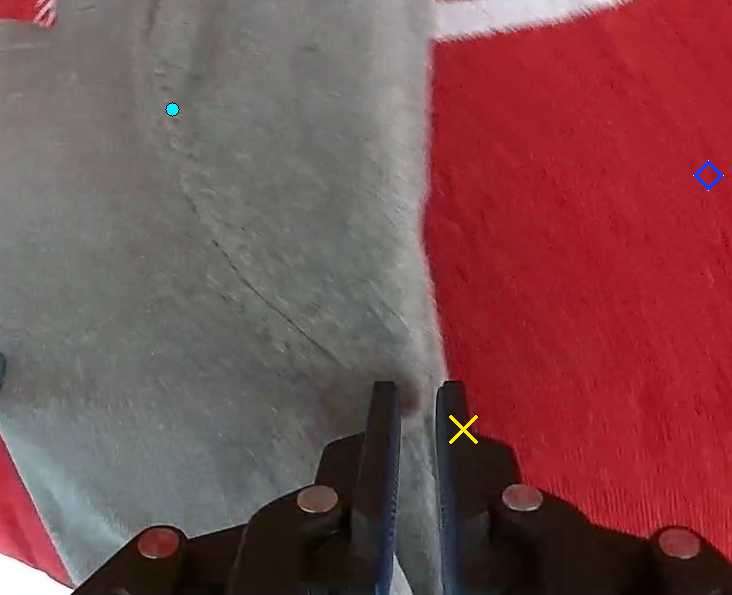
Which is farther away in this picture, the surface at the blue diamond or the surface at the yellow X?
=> surface at the blue diamond
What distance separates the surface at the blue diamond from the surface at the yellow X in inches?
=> 4.5
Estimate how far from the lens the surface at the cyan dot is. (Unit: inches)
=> 5.8
